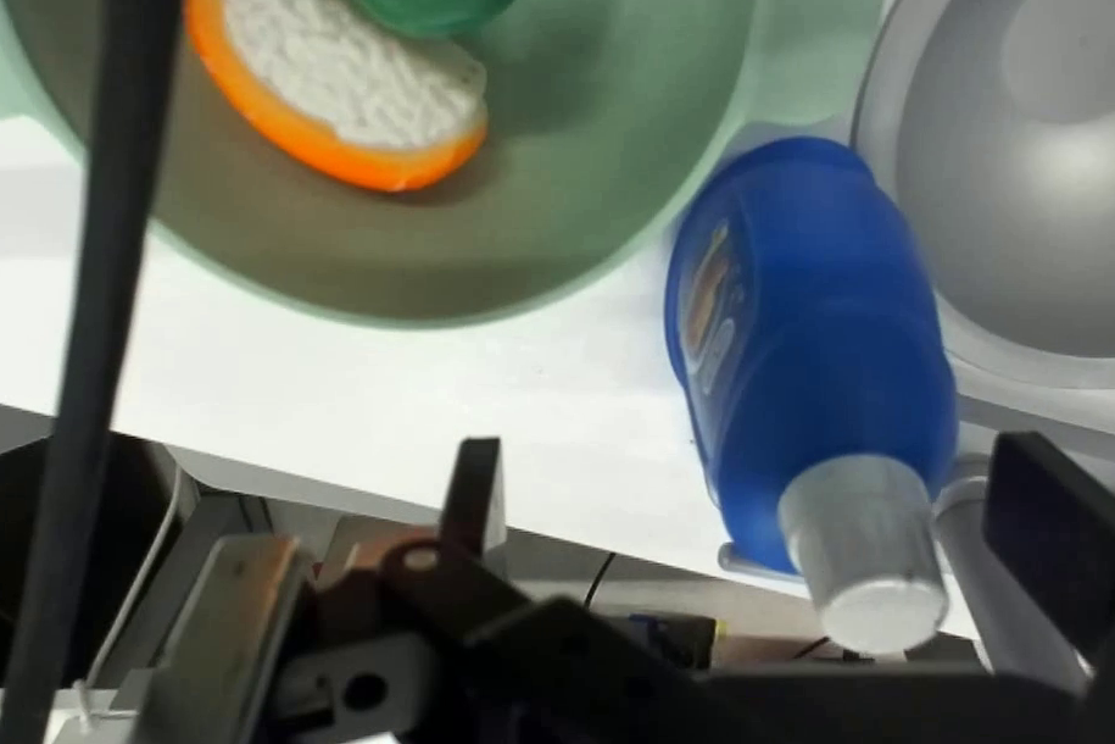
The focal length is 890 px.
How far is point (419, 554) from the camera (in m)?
0.115
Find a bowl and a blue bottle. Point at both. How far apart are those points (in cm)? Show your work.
Bowl: at (673, 38), depth ≈ 16.5 cm
Blue bottle: at (803, 334), depth ≈ 17.6 cm
Gap in the image plane ≈ 6.0 cm
Depth gap = 17.6 − 16.5 = 1.1 cm
Straight-line distance = √(gap in the image plane² + depth gap²) = √(6.0² + 1.1²) = 6.1 cm
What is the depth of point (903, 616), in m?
0.145
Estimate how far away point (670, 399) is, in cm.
27.0
